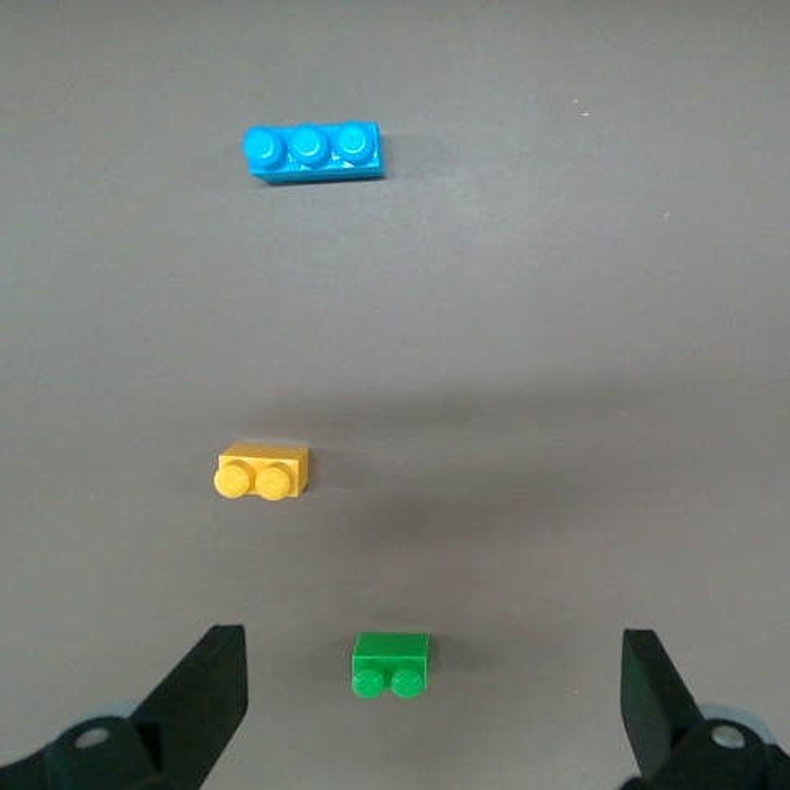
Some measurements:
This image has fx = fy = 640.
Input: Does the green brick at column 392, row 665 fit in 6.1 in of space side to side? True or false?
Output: true
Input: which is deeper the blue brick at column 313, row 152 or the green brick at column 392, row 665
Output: the green brick
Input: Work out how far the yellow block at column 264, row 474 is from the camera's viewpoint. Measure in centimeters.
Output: approx. 48.5 cm
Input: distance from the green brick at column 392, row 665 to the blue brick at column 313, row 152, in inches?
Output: approx. 16.1 in
